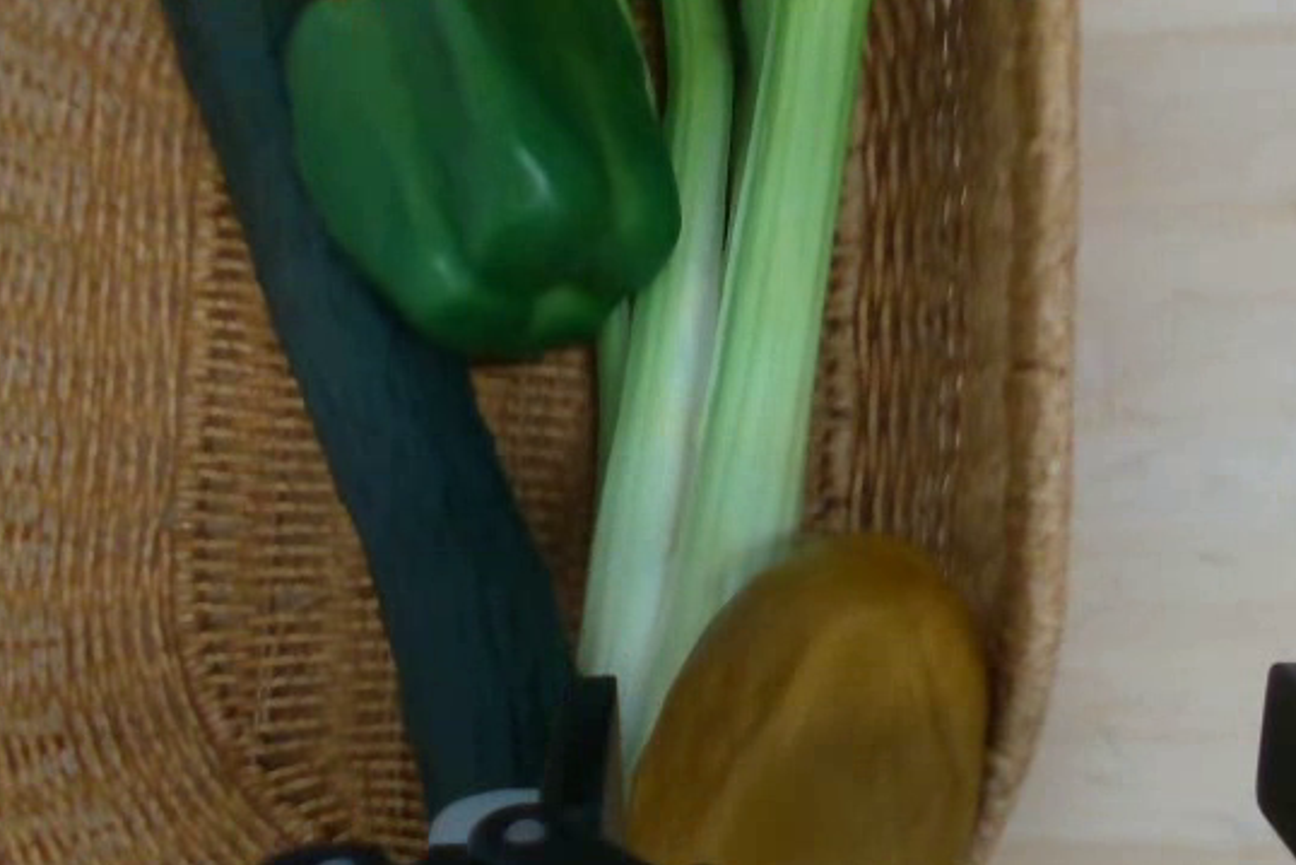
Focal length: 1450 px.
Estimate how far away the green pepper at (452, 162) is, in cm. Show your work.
True span ≈ 7.7 cm
Opposite edges: (305, 181), (661, 136)
Apparent span = sqrt((661 - 305)^2 + (181 - 136)^2) = 359 px
Depth = focal length * true span / apparent span = 1450 * 7.7 / 359 = 31.1 cm
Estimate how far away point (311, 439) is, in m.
0.363
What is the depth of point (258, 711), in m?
0.357
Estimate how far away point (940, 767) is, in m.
0.251
